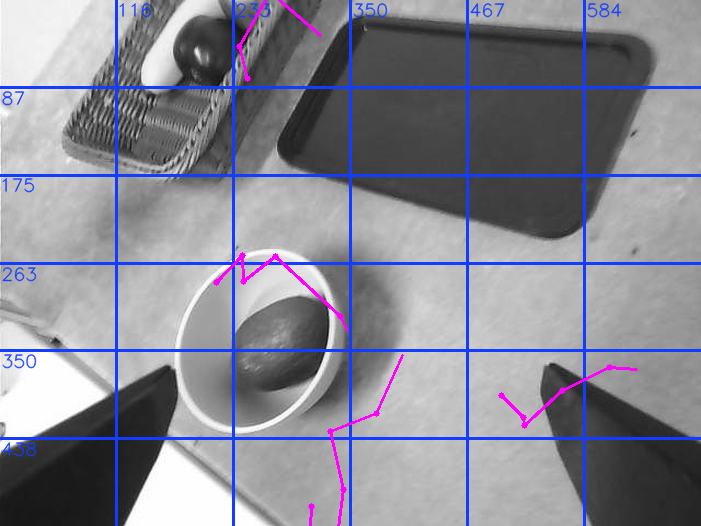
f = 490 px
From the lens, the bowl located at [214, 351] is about 35.4 centimetres away.
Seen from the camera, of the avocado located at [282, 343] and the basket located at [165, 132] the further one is the basket.
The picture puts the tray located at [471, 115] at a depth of 37.8 centimetres.
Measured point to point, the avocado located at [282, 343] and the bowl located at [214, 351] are 6.1 centimetres apart.
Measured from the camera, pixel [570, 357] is 29.1 centimetres away.
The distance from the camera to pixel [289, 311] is 33.4 centimetres.
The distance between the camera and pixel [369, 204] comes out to 38.9 centimetres.
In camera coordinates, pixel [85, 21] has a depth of 69.2 centimetres.
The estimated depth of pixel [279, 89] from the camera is 47.9 centimetres.
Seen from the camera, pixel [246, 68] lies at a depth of 41.8 centimetres.
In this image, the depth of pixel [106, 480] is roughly 9.5 centimetres.
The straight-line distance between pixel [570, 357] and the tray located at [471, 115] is 19.3 centimetres.
